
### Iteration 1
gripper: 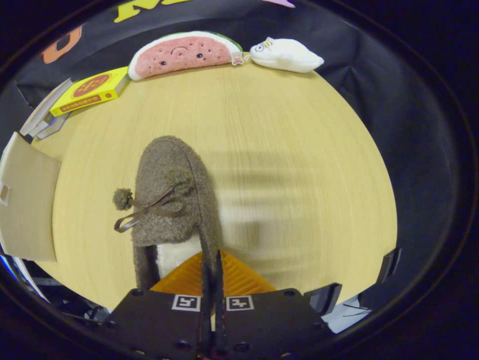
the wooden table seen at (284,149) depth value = 9.3 in.
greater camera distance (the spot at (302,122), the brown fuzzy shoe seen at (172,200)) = The spot at (302,122).
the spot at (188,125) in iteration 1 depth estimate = 9.3 in.

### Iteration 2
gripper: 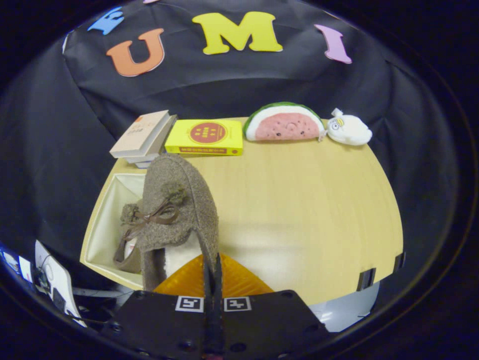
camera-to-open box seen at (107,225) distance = 10.8 in.
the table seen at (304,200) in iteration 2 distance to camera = 16.6 in.
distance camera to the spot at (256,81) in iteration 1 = 12.0 in.
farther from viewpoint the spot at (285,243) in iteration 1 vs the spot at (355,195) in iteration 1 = The spot at (355,195) in iteration 1.
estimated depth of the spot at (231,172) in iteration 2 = 19.3 in.
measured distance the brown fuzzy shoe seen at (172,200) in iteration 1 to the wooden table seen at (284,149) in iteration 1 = 7.1 in.
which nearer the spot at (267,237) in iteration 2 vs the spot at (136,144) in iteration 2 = The spot at (267,237) in iteration 2.
